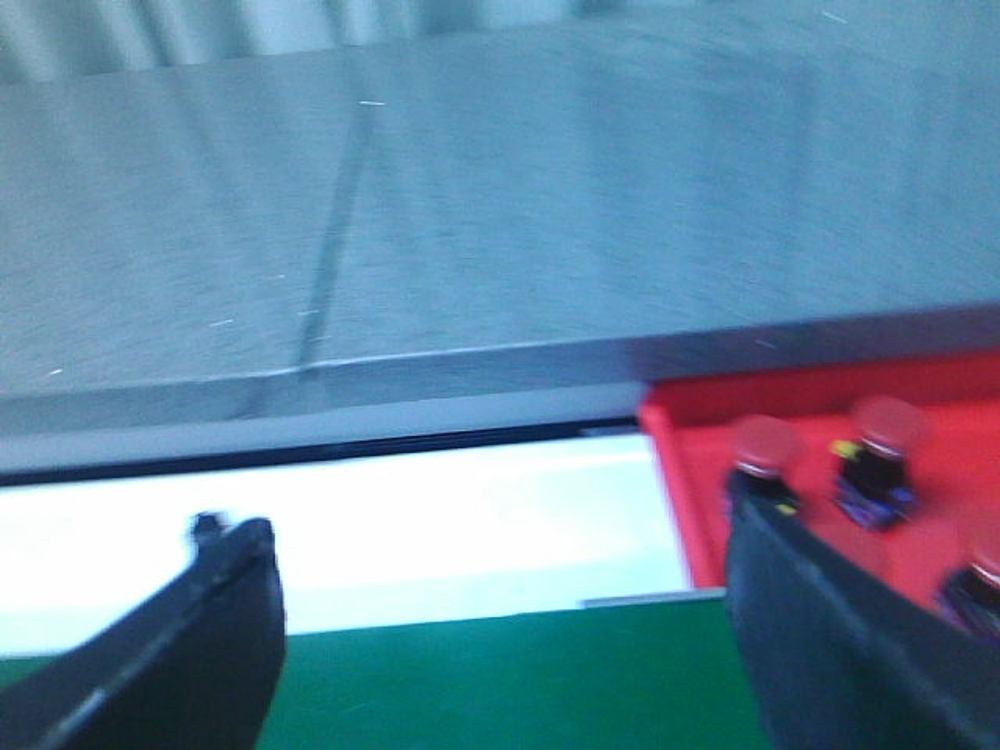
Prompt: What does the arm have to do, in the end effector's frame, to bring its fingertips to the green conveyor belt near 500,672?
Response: 2 mm to the left, 179 mm down, 173 mm forward.

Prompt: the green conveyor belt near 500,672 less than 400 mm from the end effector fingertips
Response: Yes.

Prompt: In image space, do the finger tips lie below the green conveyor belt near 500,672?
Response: No.

